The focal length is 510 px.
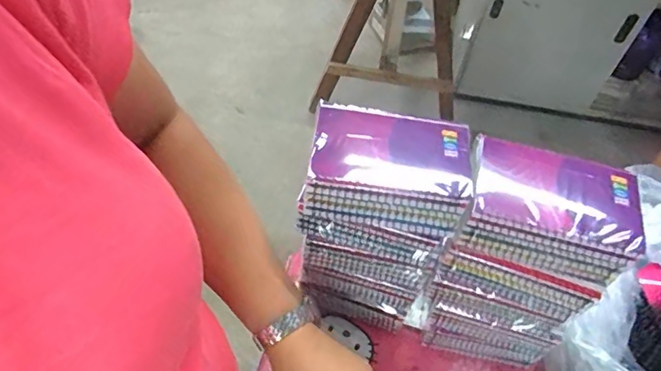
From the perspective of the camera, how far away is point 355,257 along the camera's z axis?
520mm

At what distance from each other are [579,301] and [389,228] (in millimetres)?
178

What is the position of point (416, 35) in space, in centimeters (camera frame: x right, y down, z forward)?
(35.8, -62.1, 212.4)

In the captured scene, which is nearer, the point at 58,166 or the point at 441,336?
the point at 58,166

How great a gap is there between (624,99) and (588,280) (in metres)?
1.616

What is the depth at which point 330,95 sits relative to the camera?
1692mm

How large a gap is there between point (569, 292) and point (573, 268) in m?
0.031

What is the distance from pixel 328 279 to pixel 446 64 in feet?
3.936

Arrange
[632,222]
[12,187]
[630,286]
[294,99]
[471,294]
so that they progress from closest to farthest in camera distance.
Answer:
1. [12,187]
2. [632,222]
3. [471,294]
4. [630,286]
5. [294,99]

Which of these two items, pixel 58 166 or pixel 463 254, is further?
pixel 463 254

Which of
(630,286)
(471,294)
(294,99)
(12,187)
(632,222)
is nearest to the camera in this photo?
(12,187)

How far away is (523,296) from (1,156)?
43.0 cm

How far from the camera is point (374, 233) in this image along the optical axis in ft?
1.539

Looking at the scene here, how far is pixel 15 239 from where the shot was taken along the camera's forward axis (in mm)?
197

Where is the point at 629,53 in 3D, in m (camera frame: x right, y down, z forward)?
(1.004, -0.442, 1.722)

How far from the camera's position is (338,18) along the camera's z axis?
2118 millimetres

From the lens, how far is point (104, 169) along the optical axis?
242 mm

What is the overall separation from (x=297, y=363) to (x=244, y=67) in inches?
68.58

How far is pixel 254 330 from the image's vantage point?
1.423 feet

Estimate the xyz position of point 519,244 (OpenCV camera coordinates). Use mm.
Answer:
(155, 49, 420)

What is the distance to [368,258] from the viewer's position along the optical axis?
513 millimetres

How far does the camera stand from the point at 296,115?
5.763 feet

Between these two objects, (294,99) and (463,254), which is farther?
(294,99)
